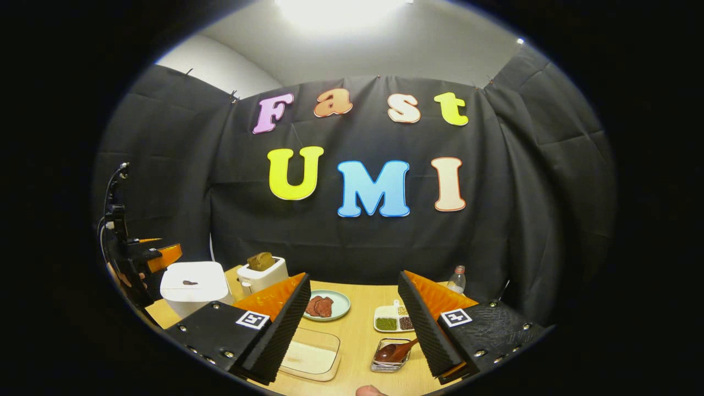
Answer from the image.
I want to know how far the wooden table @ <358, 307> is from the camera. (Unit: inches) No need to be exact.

21 inches

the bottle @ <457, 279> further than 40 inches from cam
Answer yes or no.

no

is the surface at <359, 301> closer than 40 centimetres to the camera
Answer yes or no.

no

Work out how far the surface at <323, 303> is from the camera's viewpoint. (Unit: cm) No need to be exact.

53 centimetres

